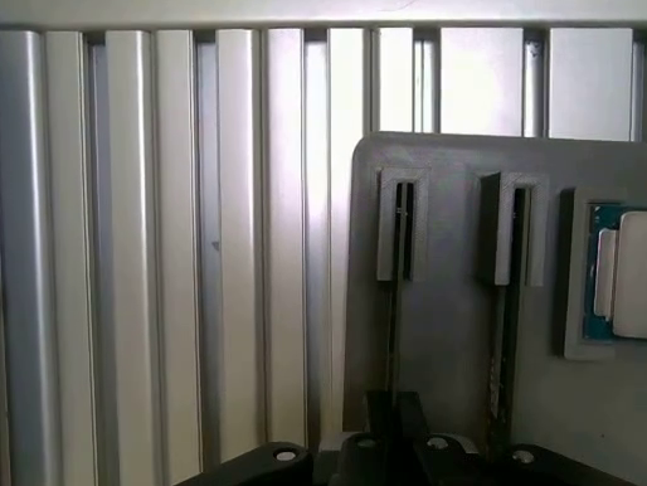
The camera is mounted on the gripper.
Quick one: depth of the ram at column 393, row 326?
0.168 metres

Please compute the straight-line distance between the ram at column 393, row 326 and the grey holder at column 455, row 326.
0.023 metres

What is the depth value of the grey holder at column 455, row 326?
0.172 metres

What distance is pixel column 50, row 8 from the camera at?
0.186 metres

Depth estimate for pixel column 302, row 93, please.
0.182 metres

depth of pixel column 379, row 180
0.163 metres

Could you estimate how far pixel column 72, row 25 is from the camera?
0.185 metres

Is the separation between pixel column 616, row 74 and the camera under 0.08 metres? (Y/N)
N

